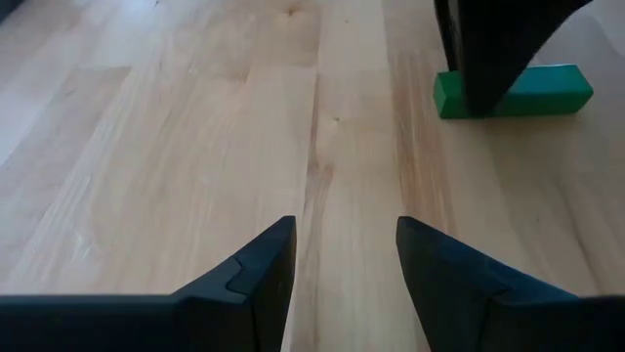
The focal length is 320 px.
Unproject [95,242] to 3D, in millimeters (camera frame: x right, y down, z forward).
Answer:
(-109, 31, 155)

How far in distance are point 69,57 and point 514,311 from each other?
0.325m

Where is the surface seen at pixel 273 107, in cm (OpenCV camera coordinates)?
(-2.5, -4.5, 19.7)

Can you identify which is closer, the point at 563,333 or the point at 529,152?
the point at 563,333

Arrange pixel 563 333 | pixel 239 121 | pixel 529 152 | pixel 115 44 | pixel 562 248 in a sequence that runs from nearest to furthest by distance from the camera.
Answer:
pixel 563 333, pixel 562 248, pixel 529 152, pixel 239 121, pixel 115 44

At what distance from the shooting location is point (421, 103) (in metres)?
0.187

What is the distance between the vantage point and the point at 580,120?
17.0 cm

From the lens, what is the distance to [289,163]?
0.171m

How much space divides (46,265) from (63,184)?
49 millimetres

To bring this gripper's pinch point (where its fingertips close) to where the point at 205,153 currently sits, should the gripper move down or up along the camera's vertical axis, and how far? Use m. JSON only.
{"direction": "up", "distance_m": 0.034}

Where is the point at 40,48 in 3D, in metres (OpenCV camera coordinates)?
(-0.229, -0.109, 0.262)

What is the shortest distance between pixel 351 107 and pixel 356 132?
0.021 m

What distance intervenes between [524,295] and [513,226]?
0.098 m

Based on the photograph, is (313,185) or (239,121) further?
(239,121)

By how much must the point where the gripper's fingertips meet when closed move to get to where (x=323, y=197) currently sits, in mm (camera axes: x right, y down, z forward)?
(-6, -10, 48)

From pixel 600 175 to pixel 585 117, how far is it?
3.9cm

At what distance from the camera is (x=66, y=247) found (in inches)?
6.10

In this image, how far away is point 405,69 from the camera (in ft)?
0.672

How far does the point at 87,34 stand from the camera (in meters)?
0.267

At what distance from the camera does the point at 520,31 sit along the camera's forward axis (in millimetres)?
126

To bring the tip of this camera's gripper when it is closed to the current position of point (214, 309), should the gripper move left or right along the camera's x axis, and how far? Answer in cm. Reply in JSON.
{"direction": "left", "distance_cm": 2.4}

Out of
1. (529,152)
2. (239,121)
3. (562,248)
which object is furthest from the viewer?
(239,121)

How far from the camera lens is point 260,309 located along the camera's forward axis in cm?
6.6

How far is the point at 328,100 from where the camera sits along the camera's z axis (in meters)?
0.195

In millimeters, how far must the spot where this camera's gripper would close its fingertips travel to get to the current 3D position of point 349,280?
34

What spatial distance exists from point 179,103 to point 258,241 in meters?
0.158

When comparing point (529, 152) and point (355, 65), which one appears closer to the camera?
point (529, 152)
